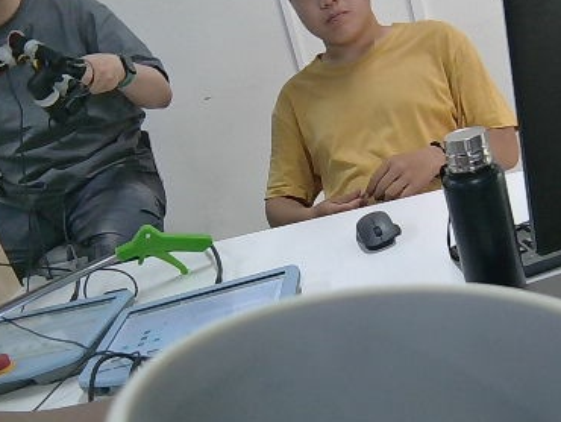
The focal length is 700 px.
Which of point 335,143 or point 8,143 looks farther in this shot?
point 8,143

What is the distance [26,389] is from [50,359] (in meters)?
0.05

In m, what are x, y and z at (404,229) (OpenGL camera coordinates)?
(0.208, -0.032, -1.166)

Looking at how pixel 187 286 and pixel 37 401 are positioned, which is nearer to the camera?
pixel 37 401

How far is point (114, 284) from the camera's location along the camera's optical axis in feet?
4.29

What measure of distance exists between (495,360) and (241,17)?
2411 millimetres

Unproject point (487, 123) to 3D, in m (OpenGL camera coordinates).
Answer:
(0.446, 0.189, -1.493)

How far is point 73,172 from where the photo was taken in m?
1.74

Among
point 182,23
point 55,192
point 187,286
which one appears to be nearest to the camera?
point 187,286

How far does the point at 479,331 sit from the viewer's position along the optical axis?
141 mm

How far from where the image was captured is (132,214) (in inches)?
63.25

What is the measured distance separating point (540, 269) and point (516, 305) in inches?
29.82

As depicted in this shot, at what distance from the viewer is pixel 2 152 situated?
178.0cm

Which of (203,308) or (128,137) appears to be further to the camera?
(128,137)

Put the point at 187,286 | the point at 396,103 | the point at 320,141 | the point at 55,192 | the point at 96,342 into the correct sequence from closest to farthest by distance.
the point at 96,342 → the point at 187,286 → the point at 396,103 → the point at 320,141 → the point at 55,192

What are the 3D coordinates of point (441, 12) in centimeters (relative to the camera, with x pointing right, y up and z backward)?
(54.1, 66.2, -235.0)

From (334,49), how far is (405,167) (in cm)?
38.4

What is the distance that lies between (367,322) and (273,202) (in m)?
1.52

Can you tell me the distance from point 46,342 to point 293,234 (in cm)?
46.3

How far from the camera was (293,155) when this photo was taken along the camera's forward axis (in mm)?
1678

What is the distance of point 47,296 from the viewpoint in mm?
1320

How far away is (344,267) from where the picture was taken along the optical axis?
1103 mm

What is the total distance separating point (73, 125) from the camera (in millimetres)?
1756
